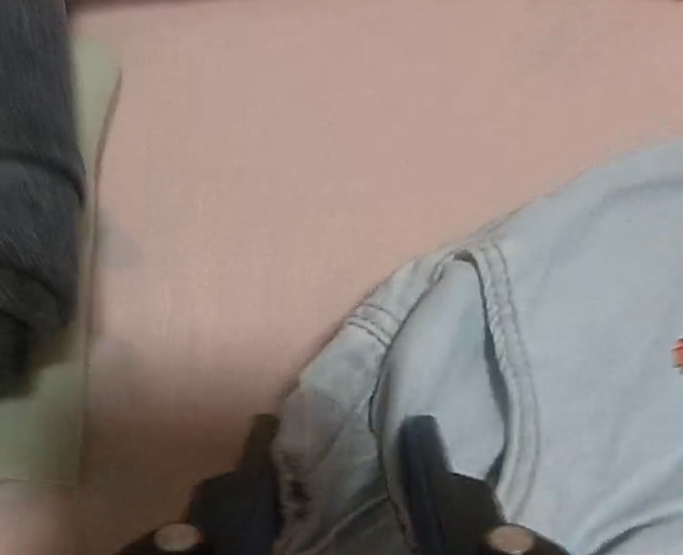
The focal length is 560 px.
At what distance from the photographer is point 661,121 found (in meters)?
0.281

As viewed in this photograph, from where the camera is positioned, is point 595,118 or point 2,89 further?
point 595,118

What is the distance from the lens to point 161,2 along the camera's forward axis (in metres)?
0.269

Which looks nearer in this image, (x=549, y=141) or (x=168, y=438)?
(x=168, y=438)

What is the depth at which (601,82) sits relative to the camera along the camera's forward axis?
284mm

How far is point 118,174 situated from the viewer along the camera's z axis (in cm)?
22.9

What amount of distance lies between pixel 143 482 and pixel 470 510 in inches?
5.21

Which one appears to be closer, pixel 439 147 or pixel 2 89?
pixel 2 89

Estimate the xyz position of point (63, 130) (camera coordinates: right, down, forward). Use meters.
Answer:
(-0.091, -0.049, 0.162)

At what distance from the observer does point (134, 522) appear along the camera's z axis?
0.169 m

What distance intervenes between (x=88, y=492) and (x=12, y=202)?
103mm

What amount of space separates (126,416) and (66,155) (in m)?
0.093

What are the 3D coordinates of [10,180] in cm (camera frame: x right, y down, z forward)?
(-9.4, -2.8, 13.7)

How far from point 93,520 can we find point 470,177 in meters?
0.208

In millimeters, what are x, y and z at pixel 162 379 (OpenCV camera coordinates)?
(-65, 37, 194)

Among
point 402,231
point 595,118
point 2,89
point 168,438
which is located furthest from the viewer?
point 595,118

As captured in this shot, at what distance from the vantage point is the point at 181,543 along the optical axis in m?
0.073

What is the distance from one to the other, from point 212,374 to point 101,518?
0.221 ft

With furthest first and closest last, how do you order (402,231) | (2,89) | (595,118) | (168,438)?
1. (595,118)
2. (402,231)
3. (168,438)
4. (2,89)

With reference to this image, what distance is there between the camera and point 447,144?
25.1 cm

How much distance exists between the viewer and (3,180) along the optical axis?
13.5cm

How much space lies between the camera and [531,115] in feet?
0.869

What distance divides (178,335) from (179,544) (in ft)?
0.448
